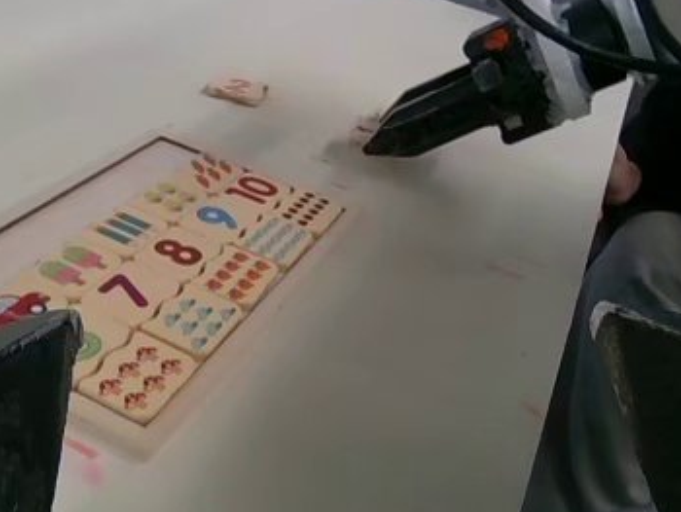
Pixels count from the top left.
Operator: Compute the depth of pixel [195, 246] in camera coordinates.
Robot: 0.331 metres
Operator: Of the two, pixel [617, 6] and pixel [220, 300], which is closest to the camera?
Robot: pixel [220, 300]
Operator: Which lies at the greater depth: pixel [72, 156] or pixel [74, 271]?
Robot: pixel [72, 156]
Operator: How far is pixel [185, 466] from me, looking through this camera?
Robot: 0.237 metres
Operator: How much distance separates the camera from pixel [524, 234]?
Robot: 0.418 metres
